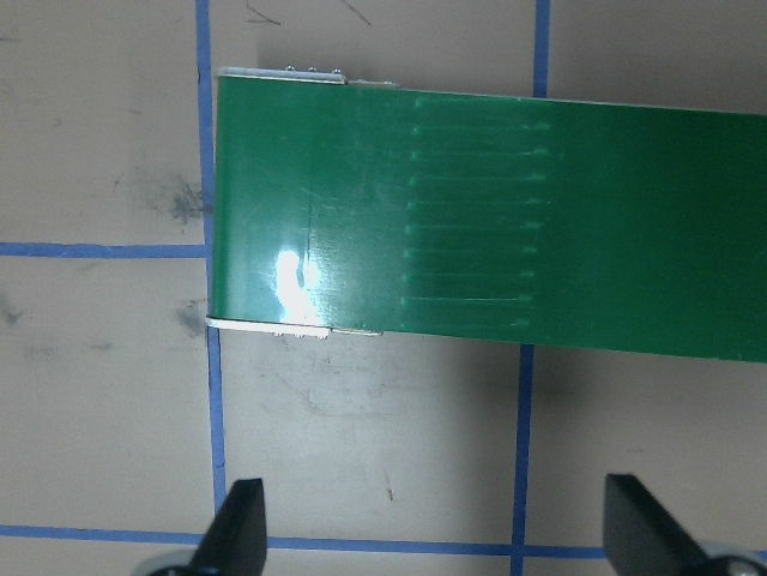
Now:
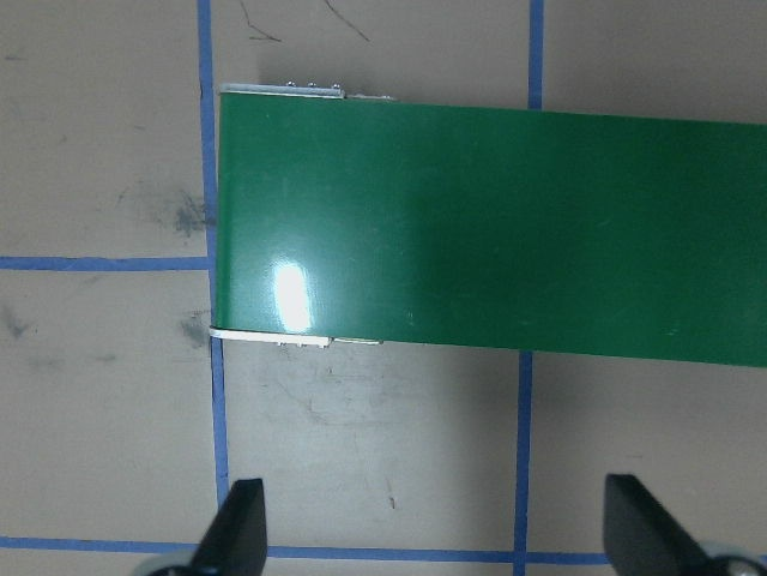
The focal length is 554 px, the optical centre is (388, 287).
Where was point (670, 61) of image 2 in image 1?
[679, 49]
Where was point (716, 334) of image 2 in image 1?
[721, 329]
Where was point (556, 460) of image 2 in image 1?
[556, 453]
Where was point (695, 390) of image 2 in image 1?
[698, 385]
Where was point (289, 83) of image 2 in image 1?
[288, 67]
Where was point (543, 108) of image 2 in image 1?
[548, 96]
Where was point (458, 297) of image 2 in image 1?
[459, 288]
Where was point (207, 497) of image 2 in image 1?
[204, 487]
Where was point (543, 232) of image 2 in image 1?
[547, 223]
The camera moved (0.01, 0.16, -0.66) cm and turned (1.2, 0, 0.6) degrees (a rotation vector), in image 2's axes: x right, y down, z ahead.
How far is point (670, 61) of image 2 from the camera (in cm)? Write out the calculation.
Same point in image 1: (679, 49)
Lens distortion: small
With the camera's turn undone = (679, 49) rotated by (-1.2, 0, -0.6) degrees = (674, 60)
Parallax in x = 674 - 670 = 4 px, too small to triangulate
Depth ≈ 39.8 cm
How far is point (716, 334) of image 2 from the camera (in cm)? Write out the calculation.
Same point in image 1: (721, 329)
Lens distortion: small
With the camera's turn undone = (721, 329) rotated by (-1.2, 0, -0.6) degrees = (722, 337)
Parallax in x = 722 - 716 = 6 px, too small to triangulate
Depth ≈ 35.3 cm
